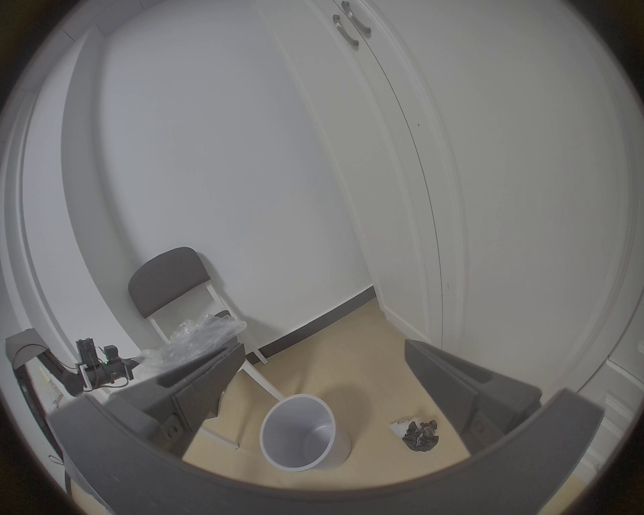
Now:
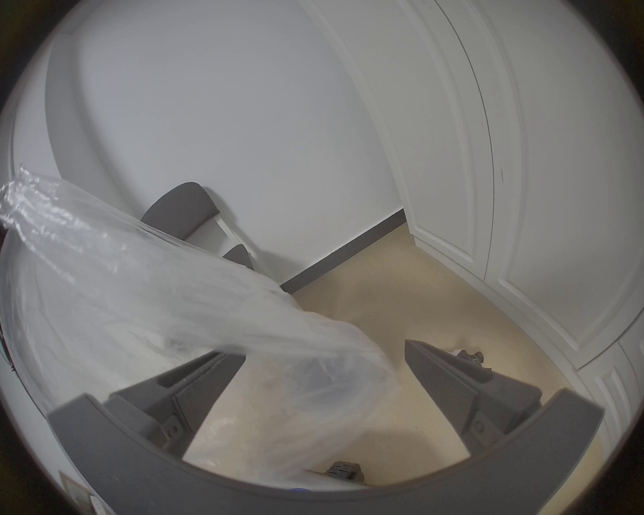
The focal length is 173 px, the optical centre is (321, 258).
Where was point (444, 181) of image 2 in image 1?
[404, 279]
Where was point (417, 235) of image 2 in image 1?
[386, 312]
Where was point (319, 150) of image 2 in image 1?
[304, 233]
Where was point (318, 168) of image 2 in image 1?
[301, 248]
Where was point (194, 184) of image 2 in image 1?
[189, 249]
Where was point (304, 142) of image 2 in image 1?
[291, 225]
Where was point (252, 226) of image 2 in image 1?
[238, 293]
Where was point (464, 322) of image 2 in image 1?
[423, 392]
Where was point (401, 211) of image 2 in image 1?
[372, 288]
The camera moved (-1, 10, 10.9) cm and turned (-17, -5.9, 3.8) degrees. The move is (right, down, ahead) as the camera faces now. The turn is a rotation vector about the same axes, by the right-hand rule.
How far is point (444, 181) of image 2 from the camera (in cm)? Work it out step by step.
In image 1: (404, 279)
Lens distortion: too large to triangulate
Depth by eye ≈ 38.3 cm
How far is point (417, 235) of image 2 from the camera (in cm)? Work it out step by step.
In image 1: (386, 312)
Lens distortion: too large to triangulate
Depth by eye ≈ 69.7 cm
